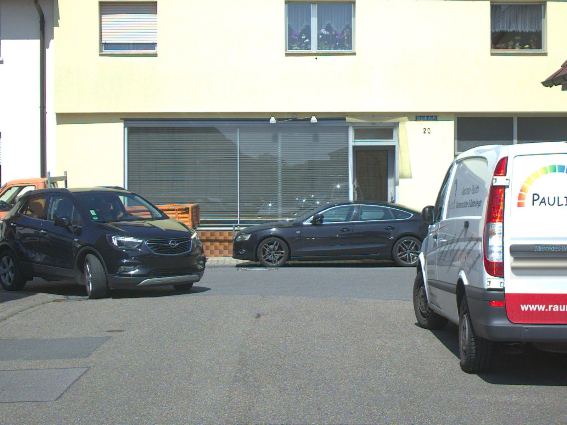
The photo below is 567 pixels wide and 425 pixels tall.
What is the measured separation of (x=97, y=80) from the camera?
27.8 m

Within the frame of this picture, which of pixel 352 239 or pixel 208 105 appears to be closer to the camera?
pixel 352 239

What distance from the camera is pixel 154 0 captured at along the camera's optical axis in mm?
27831

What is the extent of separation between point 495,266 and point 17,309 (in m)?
8.25

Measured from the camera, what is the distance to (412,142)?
1100 inches

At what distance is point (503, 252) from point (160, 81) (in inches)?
774

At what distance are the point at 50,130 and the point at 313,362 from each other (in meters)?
18.6

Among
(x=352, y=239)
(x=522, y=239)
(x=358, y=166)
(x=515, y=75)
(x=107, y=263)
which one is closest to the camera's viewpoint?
(x=522, y=239)

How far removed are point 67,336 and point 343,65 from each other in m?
16.0

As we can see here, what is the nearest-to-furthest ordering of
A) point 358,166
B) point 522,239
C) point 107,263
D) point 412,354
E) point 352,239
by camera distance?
point 522,239, point 412,354, point 107,263, point 352,239, point 358,166

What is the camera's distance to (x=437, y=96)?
27.8 m

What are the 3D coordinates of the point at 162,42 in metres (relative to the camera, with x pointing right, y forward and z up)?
(-2.79, 27.99, 3.89)

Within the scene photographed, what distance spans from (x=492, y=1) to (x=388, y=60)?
2.75m

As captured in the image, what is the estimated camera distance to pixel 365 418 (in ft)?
26.7

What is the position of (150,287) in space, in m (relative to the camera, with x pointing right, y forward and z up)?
(-1.91, 17.51, -1.07)

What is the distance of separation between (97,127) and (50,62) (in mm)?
1830

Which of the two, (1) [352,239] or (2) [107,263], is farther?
(1) [352,239]

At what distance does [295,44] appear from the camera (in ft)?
91.3

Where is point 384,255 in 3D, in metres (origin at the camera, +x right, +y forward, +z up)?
(2.09, 25.09, -0.88)

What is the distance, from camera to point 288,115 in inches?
1100

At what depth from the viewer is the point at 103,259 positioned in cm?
1775

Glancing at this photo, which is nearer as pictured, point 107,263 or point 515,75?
point 107,263

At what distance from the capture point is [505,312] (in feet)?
29.8
